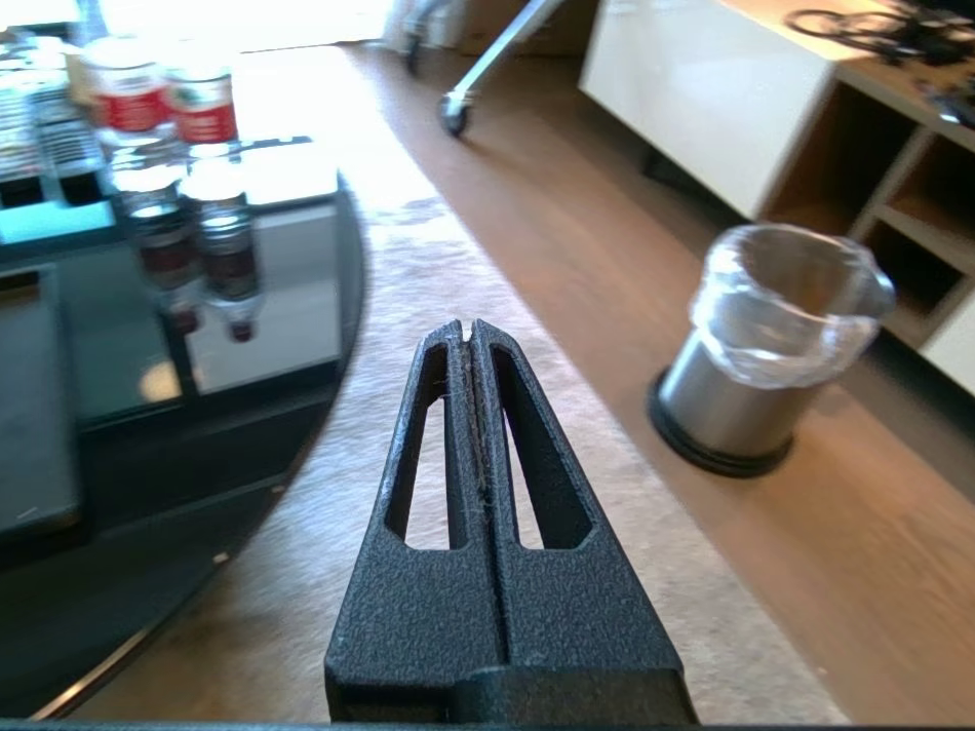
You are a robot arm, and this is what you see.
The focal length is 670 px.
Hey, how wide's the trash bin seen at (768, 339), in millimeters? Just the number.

196

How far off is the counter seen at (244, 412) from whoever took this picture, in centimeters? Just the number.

47.2

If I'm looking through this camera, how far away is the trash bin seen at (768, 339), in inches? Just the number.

32.2

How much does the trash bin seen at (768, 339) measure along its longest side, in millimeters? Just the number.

366

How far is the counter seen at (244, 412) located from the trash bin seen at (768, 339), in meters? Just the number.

0.660

